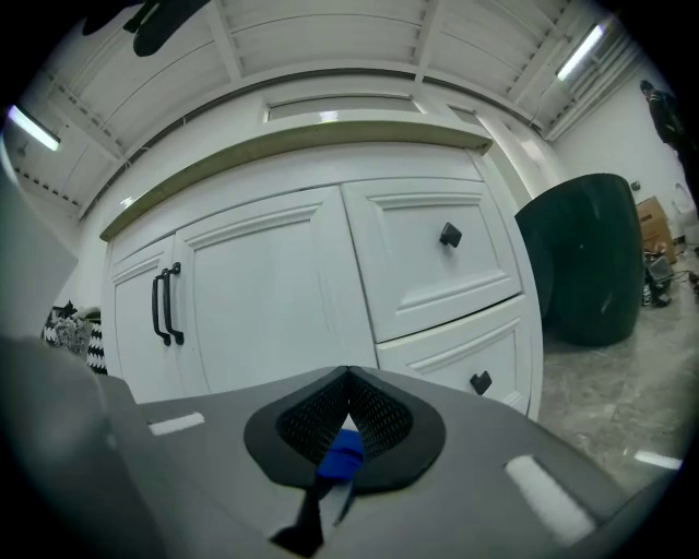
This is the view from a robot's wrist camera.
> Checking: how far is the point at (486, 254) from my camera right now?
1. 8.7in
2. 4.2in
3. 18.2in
1. 8.7in
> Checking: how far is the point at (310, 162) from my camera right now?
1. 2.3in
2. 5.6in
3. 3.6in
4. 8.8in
4. 8.8in
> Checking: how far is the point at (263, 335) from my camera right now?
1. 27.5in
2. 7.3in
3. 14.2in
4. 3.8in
2. 7.3in
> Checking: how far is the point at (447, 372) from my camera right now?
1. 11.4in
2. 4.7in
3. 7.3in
3. 7.3in
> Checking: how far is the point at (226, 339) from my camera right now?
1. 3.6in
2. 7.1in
2. 7.1in
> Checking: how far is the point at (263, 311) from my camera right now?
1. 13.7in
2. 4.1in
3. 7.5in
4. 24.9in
3. 7.5in
